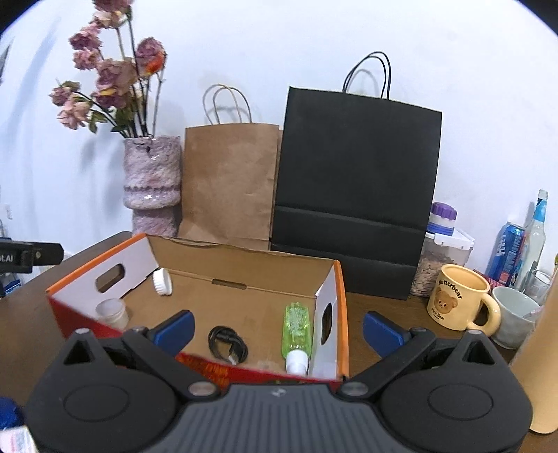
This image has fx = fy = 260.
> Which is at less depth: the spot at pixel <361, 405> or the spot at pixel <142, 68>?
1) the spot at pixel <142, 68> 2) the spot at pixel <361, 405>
2
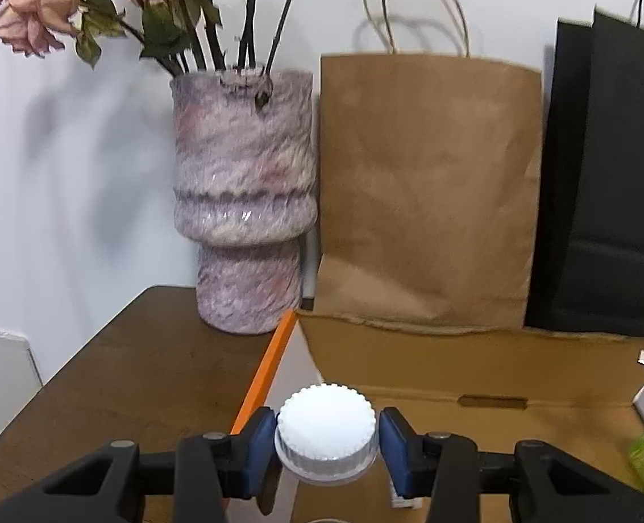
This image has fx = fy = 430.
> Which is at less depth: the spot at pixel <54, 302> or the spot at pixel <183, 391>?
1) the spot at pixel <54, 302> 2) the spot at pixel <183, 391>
2
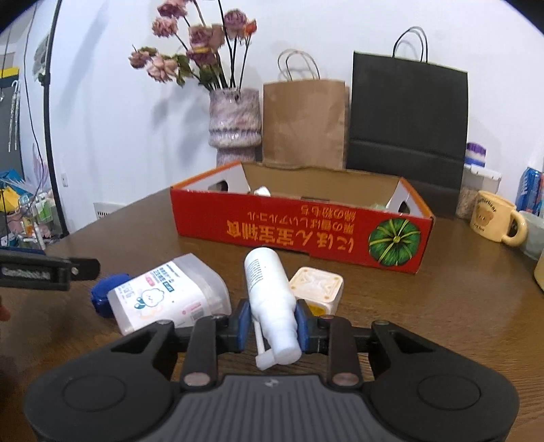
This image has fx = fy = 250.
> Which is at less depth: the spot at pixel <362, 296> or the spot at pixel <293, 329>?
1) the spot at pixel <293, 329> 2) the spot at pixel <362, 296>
1
